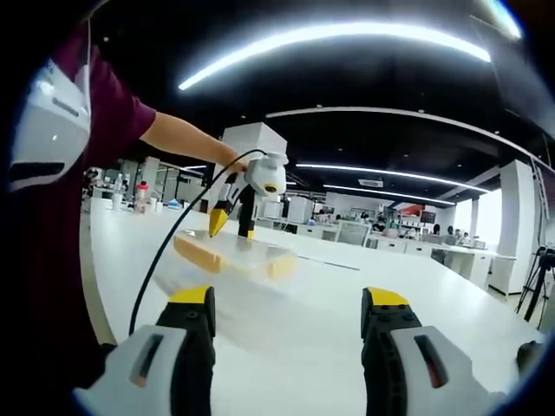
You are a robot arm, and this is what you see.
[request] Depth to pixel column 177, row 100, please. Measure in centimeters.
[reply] Pixel column 177, row 100 sits about 269.3 cm away.
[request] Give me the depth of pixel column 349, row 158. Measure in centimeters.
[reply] It's about 460.6 cm away.
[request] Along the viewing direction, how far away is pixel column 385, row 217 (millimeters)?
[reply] I'd say 5219 mm.
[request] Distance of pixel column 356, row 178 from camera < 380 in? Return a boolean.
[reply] true
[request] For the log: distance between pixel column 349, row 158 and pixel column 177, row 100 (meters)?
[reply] About 4.413 m, straight-line.
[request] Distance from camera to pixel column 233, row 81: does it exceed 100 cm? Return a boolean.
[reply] true
